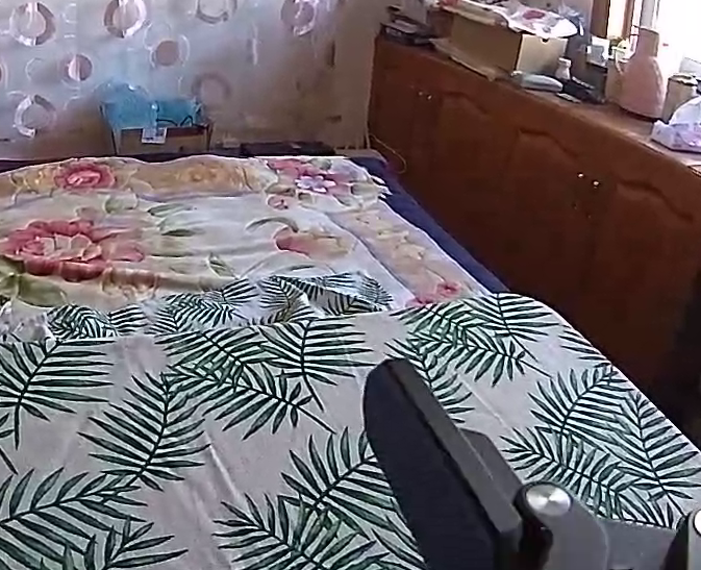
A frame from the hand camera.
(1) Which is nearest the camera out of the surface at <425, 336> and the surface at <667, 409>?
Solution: the surface at <425, 336>
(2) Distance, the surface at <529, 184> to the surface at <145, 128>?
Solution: ~1.12m
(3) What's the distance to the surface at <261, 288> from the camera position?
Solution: ~1.01m
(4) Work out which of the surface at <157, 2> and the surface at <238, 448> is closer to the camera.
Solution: the surface at <238, 448>
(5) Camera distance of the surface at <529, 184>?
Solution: ~1.72m
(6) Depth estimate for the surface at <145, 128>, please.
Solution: ~1.80m
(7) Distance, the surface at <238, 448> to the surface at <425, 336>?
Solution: ~0.20m
